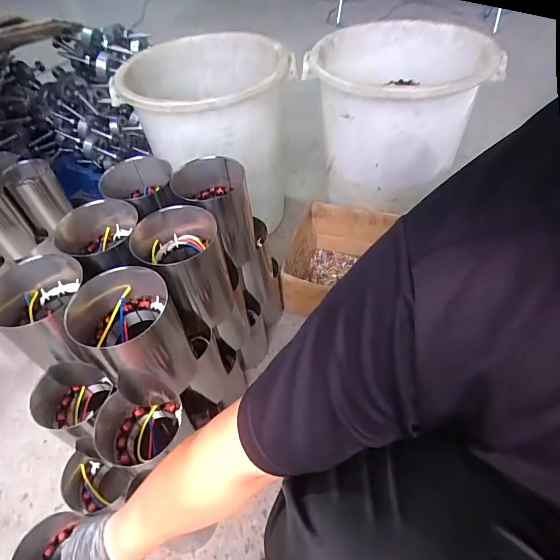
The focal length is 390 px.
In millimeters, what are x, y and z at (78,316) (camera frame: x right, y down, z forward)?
(-278, 51, 537)

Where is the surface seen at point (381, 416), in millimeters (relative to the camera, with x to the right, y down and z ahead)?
(71, 95, 271)

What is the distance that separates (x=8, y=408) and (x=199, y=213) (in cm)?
70.0

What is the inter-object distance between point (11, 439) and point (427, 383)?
963 mm

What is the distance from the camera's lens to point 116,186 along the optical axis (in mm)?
721

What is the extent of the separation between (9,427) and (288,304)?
0.682 meters

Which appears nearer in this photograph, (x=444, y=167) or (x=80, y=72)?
(x=444, y=167)

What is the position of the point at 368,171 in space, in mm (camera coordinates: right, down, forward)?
(208, -256, 921)

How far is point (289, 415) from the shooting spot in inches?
12.53

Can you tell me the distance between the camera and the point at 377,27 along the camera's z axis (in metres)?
1.029

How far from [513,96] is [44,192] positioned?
148.0 cm

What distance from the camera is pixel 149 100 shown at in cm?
79.8

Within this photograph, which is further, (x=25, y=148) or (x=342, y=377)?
(x=25, y=148)

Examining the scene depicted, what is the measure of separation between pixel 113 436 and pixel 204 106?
25.21 inches

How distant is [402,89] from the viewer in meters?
0.752

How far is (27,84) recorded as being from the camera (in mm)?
1194

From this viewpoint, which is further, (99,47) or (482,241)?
(99,47)

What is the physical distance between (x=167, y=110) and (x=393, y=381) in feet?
2.459

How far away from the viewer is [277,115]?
97.0 centimetres

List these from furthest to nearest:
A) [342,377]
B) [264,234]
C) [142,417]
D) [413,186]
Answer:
[413,186]
[264,234]
[142,417]
[342,377]

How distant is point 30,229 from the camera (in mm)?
1038

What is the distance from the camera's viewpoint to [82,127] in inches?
45.08

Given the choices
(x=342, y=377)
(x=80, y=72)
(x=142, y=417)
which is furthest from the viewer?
(x=80, y=72)
